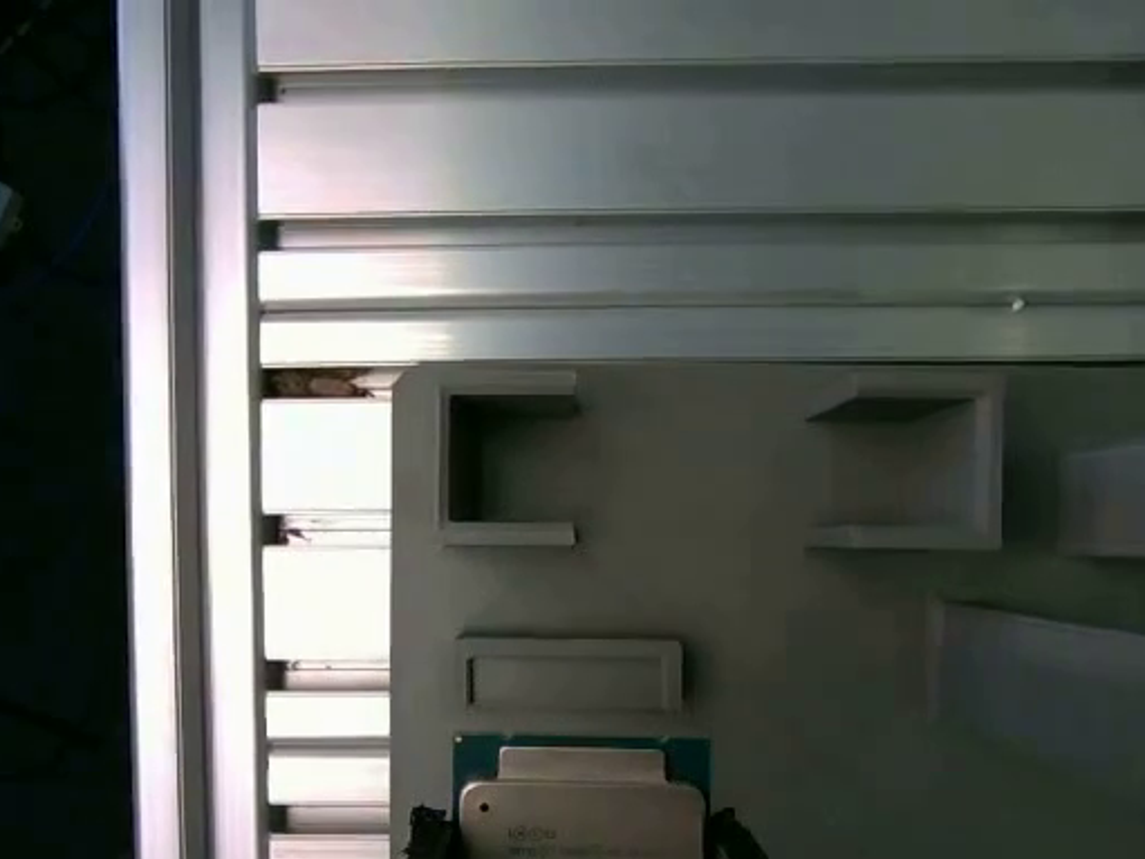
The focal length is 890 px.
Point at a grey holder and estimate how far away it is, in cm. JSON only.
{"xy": [910, 436], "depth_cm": 22.7}
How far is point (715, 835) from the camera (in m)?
0.148
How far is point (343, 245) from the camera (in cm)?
24.0
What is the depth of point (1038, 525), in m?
0.230
